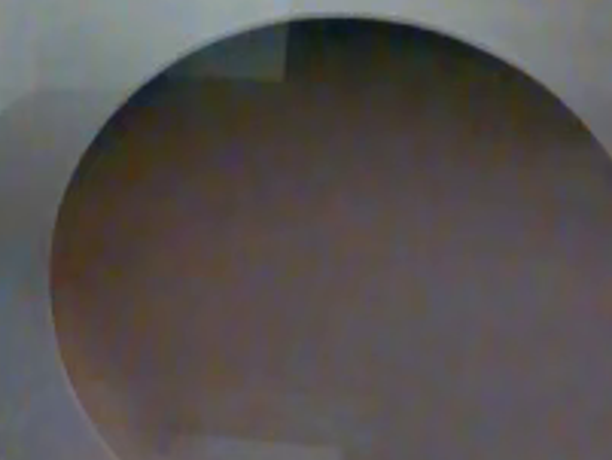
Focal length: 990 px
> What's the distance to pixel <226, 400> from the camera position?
8.1 cm
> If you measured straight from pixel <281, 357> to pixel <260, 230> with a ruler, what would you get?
1.1 cm
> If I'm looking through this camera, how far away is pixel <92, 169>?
7.5 cm
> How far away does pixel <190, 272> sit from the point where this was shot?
7.8 cm
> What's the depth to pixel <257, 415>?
8.2 cm
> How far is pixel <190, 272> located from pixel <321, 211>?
1.1 cm
